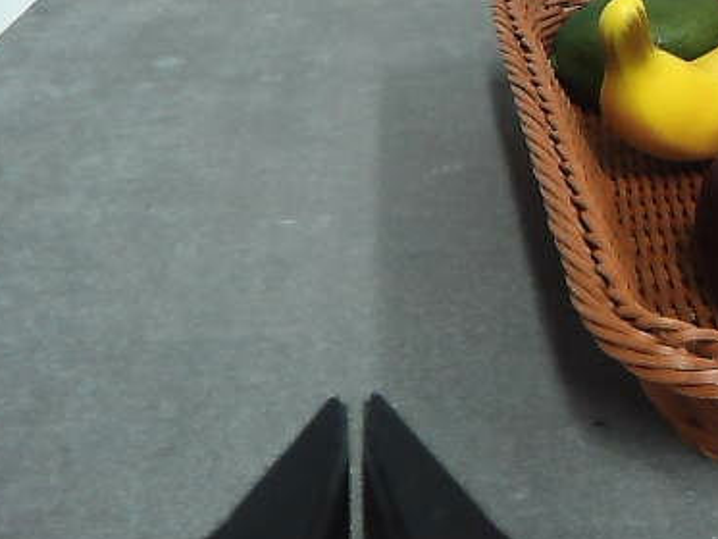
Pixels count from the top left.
Q: Depth to the surface at x=570, y=266, please. No need to be exact. Write numbers in words.
A: Two hundred forty-two millimetres.
Q: How far is the surface at x=133, y=12 away from the surface at x=655, y=422? No need to be exact. Write numbers in words.
A: Four hundred ninety-two millimetres.
Q: From where the camera sits, does the surface at x=124, y=2 lie nearer than the surface at x=655, y=422? Reply YES or NO.
A: NO.
Q: Estimate the distance between the camera and the surface at x=58, y=343. No need to be exact. Write numbers in words.
A: Three hundred twenty-six millimetres.
